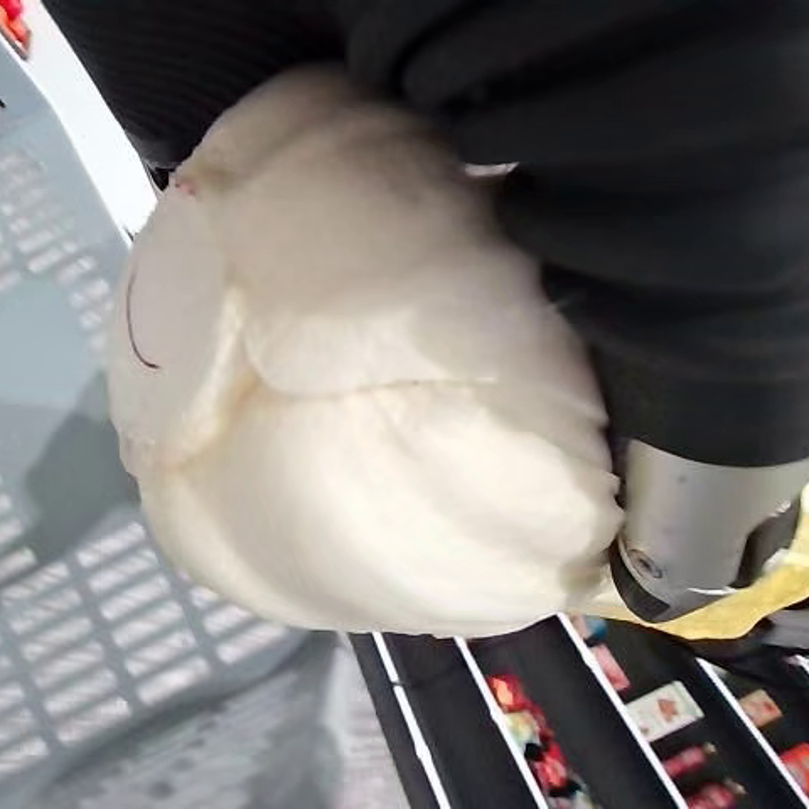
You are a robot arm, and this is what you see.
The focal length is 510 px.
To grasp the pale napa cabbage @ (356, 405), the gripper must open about 8.2 cm.
